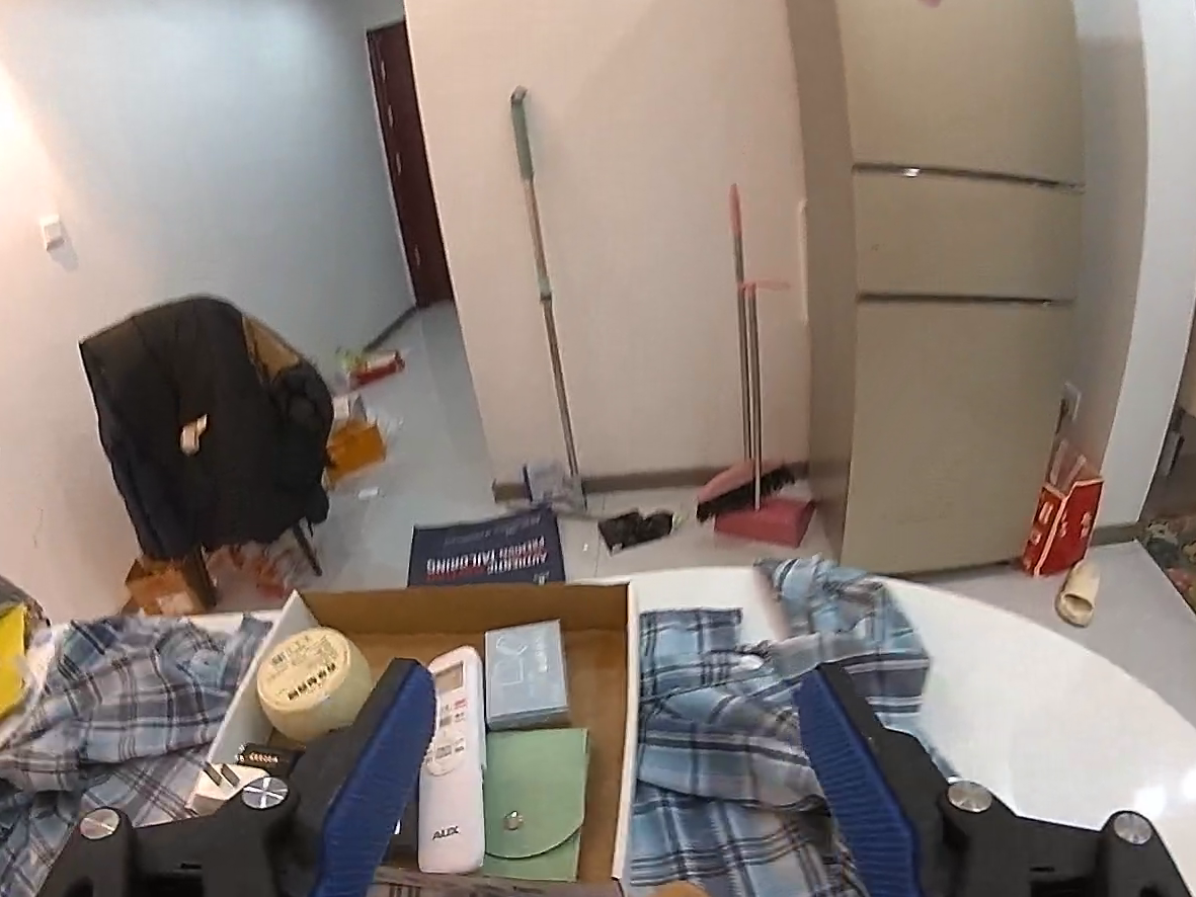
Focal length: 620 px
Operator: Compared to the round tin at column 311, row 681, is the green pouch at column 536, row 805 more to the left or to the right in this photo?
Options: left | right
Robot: right
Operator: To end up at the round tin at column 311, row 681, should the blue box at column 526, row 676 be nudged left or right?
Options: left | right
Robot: left
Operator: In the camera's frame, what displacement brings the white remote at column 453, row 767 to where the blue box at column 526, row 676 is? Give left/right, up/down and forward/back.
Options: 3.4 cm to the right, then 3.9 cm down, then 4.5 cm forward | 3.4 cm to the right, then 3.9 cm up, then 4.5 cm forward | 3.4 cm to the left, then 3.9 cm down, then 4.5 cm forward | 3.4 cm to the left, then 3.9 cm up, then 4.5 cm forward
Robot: 3.4 cm to the right, then 3.9 cm up, then 4.5 cm forward
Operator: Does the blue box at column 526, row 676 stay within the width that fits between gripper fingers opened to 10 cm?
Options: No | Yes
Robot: Yes
